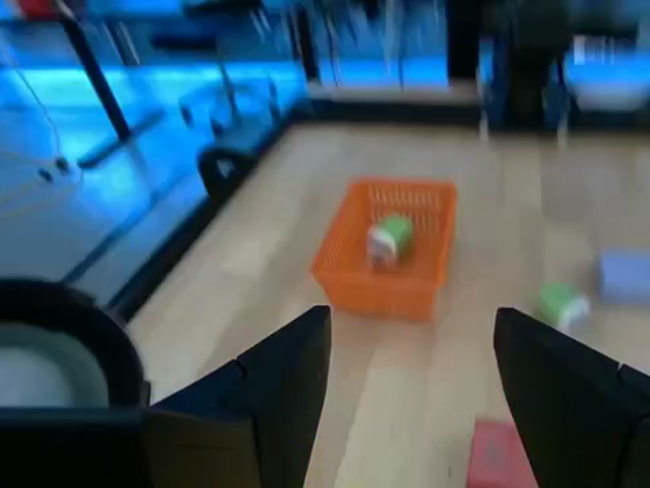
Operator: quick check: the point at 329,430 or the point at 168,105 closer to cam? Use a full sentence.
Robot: Between the point at 329,430 and the point at 168,105, the one more in the foreground is the point at 329,430.
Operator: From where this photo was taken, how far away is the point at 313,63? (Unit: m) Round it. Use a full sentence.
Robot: The camera's distance to the point at 313,63 comes out to 2.3 m.
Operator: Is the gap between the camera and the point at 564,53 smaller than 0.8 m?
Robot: Yes.
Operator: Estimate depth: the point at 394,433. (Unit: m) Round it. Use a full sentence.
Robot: The estimated depth of the point at 394,433 from the camera is 0.3 m.
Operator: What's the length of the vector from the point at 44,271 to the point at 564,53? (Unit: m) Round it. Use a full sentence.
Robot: The straight-line distance between the point at 44,271 and the point at 564,53 is 2.1 m.
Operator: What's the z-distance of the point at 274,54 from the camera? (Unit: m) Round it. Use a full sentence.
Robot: Seen from the camera, the point at 274,54 lies at a depth of 3.3 m.
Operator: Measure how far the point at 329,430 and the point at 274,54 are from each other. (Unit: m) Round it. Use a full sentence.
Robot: The distance from the point at 329,430 to the point at 274,54 is 3.3 m.
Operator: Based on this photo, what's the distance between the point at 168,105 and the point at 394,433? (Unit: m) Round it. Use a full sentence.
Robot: The estimated distance from the point at 394,433 to the point at 168,105 is 3.4 m.
